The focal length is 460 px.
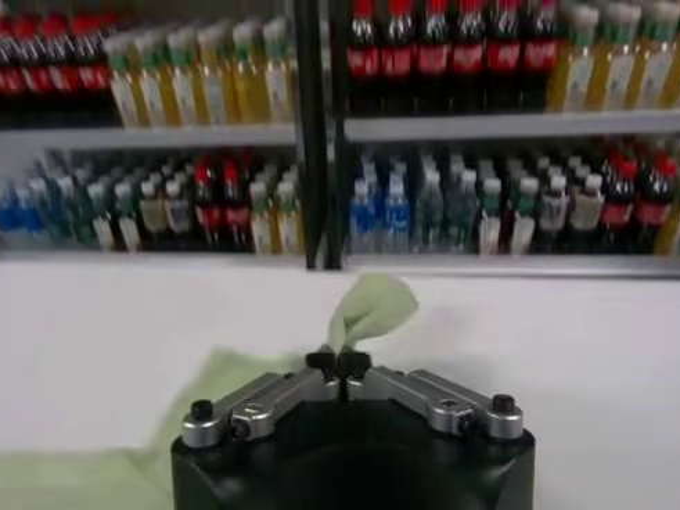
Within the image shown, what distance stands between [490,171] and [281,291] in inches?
34.95

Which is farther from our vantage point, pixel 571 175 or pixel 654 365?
pixel 571 175

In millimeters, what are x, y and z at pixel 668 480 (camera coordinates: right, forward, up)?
(154, 217, -105)

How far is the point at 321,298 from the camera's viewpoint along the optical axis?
13.61 inches

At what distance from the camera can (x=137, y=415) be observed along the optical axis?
0.259m

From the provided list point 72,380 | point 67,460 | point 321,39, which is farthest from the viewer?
point 321,39

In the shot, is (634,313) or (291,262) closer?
(634,313)

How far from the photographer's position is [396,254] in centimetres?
114.1

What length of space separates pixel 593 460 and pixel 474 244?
915 millimetres

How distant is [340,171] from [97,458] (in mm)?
847

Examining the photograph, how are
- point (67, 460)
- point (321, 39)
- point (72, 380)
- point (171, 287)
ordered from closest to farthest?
point (67, 460)
point (72, 380)
point (171, 287)
point (321, 39)

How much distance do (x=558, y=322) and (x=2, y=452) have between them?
0.344 meters

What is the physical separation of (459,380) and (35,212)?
50.60 inches

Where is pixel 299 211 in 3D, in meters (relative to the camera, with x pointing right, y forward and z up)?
(-0.099, 1.122, 0.106)

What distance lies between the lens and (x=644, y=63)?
2.993 feet

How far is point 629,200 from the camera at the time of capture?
1.022 metres

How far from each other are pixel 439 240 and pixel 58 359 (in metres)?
0.926

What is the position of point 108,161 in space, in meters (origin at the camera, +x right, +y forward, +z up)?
(-0.678, 1.321, 0.273)

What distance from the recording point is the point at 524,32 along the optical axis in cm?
92.4

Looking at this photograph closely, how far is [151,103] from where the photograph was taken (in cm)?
104.4

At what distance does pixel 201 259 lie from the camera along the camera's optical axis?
3.855ft

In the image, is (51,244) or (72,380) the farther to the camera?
(51,244)

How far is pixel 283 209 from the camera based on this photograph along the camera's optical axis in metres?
1.124
